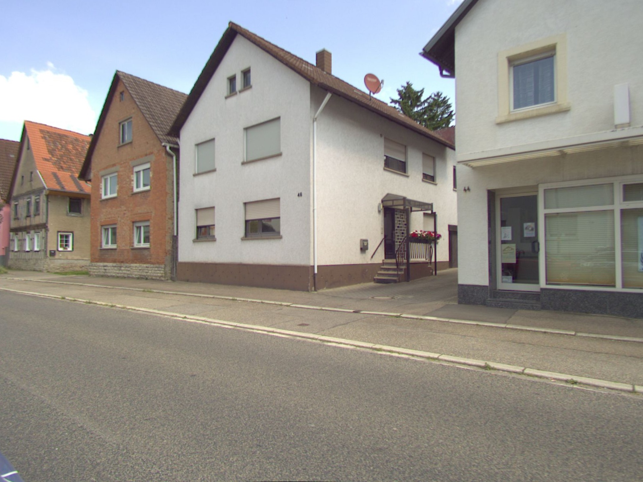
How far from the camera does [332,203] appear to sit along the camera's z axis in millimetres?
13424

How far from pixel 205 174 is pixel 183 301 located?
656cm

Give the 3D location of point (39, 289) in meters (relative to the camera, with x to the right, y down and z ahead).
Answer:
(-12.16, 2.04, 16.55)

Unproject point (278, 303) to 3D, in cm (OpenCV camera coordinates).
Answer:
(-115, 161, 1053)

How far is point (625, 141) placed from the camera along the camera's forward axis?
7430 millimetres

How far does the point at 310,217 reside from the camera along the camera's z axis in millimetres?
12570

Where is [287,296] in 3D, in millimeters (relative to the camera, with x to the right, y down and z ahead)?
(-1008, 1601, 11887)

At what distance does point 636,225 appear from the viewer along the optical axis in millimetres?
7819

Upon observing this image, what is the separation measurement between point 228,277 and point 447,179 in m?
12.4

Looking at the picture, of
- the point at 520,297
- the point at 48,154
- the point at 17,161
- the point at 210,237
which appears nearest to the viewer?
the point at 520,297

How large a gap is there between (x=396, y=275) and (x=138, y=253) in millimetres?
12379

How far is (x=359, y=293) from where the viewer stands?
41.1ft

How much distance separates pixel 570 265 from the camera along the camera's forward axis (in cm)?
837

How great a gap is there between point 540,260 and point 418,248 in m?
9.22

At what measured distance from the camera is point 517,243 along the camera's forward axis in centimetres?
1082

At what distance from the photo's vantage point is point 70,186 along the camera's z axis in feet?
95.9

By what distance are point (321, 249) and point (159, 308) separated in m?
5.18

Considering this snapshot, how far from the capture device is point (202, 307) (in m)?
10.4

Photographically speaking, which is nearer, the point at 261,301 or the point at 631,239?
the point at 631,239

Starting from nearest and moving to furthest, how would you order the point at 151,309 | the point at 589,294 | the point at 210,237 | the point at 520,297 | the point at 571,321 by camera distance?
1. the point at 571,321
2. the point at 589,294
3. the point at 520,297
4. the point at 151,309
5. the point at 210,237

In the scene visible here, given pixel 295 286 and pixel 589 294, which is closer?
pixel 589 294

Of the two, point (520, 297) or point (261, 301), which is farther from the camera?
point (261, 301)

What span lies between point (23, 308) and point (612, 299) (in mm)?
14070
